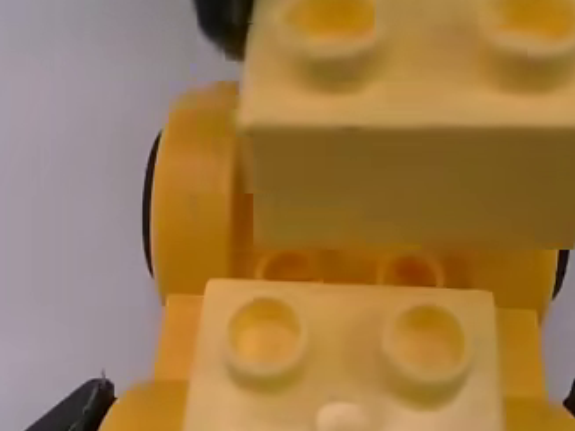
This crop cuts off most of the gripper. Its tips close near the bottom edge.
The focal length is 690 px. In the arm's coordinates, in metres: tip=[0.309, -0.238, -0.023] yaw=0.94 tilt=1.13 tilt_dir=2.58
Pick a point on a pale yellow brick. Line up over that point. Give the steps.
Pale yellow brick: pixel (345, 350)
Where the gripper would land: (328, 421)
Offset right in the picture ≈ 0.006 m
Offset up in the picture ≈ -0.002 m
Picture right, in the arm's axes = (cos(yaw), sin(yaw)) = (cos(0.94), sin(0.94)) = (0.590, 0.808)
Picture up, in the arm's axes = (-sin(yaw), cos(yaw)) = (-0.808, 0.590)
Move = offset right × picture right + offset up × picture up = 0.006 × (0.590, 0.808) + (-0.002) × (-0.808, 0.590) = (0.005, 0.004) m
New position = tip + move = (0.309, -0.238) + (0.005, 0.004) = (0.314, -0.234) m
Length of the move = √(0.005² + 0.004²) = 0.006 m
Lined up to begin with (within 0.02 m)? 0.006 < 0.02, so yes
